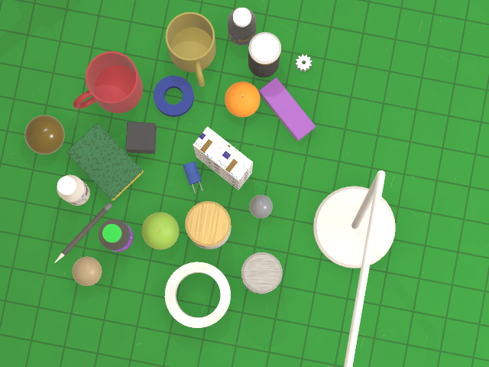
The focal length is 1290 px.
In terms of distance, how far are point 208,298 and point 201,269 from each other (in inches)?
2.70

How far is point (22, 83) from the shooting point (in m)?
2.221

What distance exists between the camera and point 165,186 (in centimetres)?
220.6

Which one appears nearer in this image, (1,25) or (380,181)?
(380,181)

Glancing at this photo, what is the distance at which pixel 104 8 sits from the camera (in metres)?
2.235

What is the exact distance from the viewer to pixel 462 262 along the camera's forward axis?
86.46 inches

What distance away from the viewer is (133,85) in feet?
7.277

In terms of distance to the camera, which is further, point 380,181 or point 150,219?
point 150,219

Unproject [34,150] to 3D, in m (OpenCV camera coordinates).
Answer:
(-0.353, -0.056, 2.166)

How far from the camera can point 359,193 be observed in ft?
7.179

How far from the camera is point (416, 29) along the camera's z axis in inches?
87.94

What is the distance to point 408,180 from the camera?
220.9 cm

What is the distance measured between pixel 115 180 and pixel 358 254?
430 mm

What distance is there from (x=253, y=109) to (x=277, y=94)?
0.176 feet

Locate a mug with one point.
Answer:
[191, 43]

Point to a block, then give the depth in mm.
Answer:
[140,138], 2166 mm

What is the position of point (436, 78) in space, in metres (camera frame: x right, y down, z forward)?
(0.332, -0.182, 2.226)

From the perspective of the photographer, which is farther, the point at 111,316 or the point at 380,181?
the point at 111,316

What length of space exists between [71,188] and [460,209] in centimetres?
66.3
